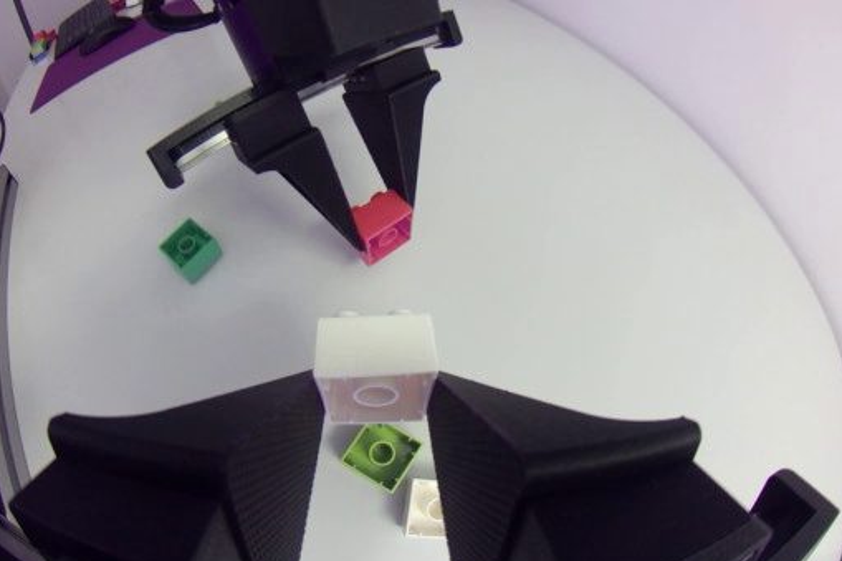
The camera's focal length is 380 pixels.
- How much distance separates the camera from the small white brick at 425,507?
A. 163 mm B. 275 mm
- A
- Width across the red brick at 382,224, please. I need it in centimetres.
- 3.2 cm
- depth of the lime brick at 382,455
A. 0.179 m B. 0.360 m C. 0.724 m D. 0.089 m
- A
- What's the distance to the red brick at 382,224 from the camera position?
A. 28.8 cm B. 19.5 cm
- B
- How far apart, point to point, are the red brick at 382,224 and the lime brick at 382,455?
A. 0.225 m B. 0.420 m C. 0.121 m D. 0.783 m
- C
